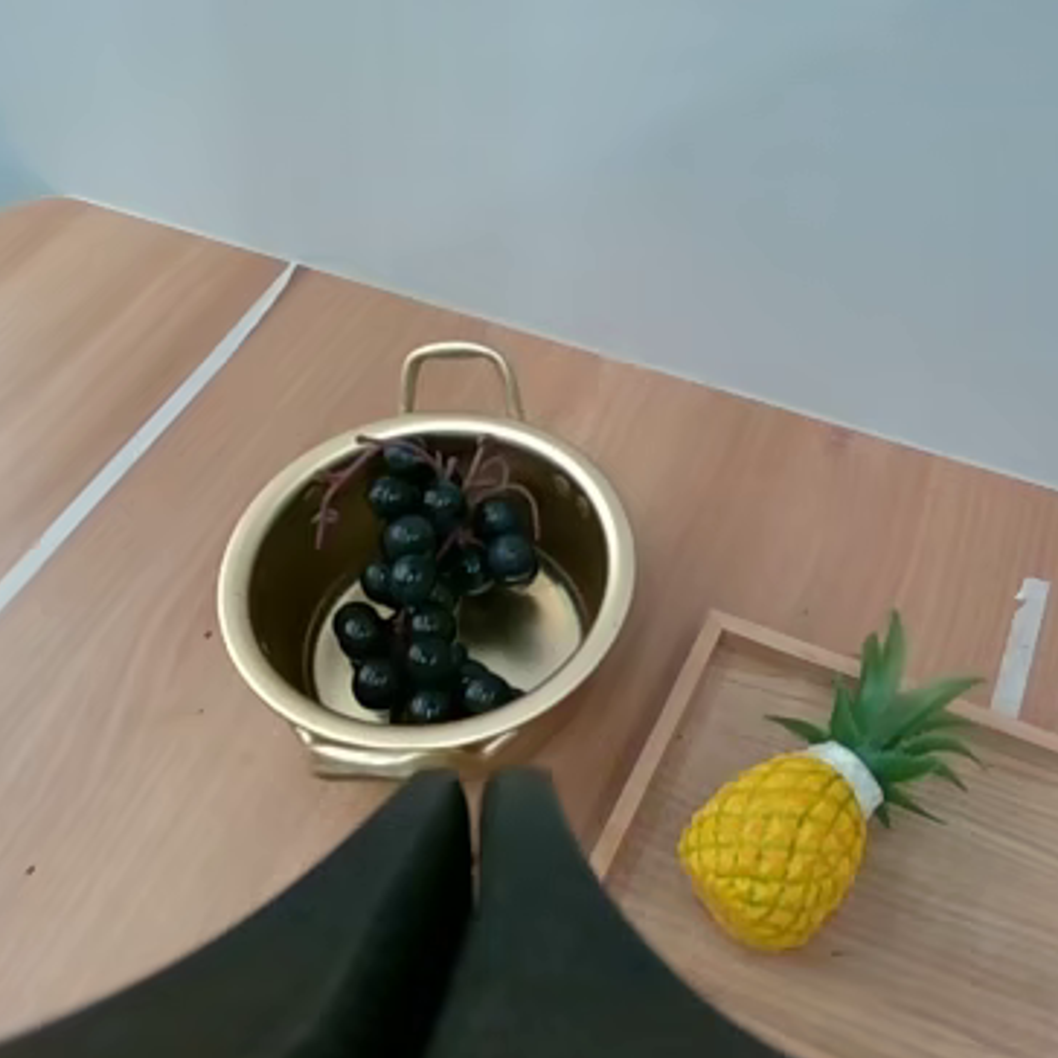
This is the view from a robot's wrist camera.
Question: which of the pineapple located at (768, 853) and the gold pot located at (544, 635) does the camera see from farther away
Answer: gold pot

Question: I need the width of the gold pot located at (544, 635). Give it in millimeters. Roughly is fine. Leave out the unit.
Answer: 163

